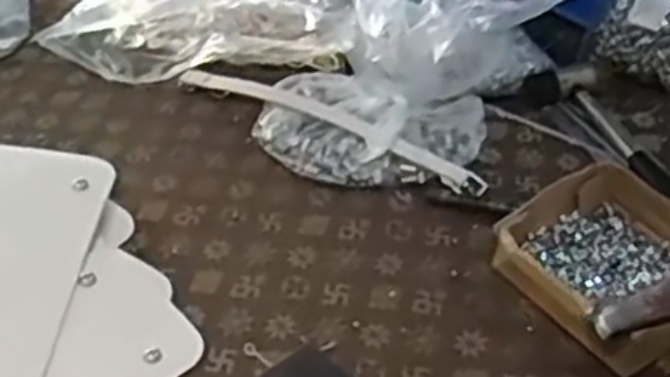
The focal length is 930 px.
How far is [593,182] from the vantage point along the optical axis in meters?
0.69

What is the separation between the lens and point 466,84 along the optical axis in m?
0.80

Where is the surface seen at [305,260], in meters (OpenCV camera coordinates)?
(-0.022, 0.053, 0.686)

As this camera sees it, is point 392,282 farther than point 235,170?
No

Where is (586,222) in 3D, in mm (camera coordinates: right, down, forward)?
(190, 25, 688)

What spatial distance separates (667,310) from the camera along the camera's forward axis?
0.45 meters

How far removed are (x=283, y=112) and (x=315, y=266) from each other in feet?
0.53

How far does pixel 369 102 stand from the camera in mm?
761

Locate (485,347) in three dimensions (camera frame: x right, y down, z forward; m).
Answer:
(0.100, 0.106, 0.611)

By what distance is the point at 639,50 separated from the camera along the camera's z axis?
0.80m

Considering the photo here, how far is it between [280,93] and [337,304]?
0.738ft

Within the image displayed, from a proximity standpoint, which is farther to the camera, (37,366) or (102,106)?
(102,106)

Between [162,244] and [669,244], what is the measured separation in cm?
37.7

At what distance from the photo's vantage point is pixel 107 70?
87.5cm

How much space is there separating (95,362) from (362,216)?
224 mm

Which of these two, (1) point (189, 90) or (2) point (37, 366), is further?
(1) point (189, 90)

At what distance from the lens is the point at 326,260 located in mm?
684

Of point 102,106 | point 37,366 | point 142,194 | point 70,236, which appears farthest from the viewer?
point 102,106

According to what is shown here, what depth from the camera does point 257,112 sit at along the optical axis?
32.12 inches

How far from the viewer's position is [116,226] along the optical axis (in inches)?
28.04

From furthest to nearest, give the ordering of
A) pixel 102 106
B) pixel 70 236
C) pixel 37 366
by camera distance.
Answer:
pixel 102 106, pixel 70 236, pixel 37 366

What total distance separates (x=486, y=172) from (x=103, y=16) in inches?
15.86

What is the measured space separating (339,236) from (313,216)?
30mm
